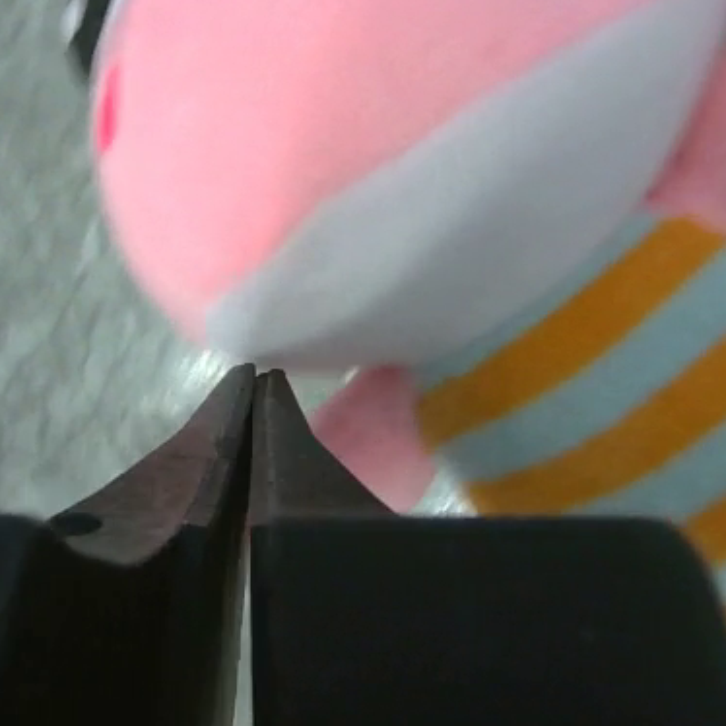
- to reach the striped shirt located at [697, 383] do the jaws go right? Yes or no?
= yes
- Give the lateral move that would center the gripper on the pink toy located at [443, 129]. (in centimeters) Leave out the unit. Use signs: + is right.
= 2.6
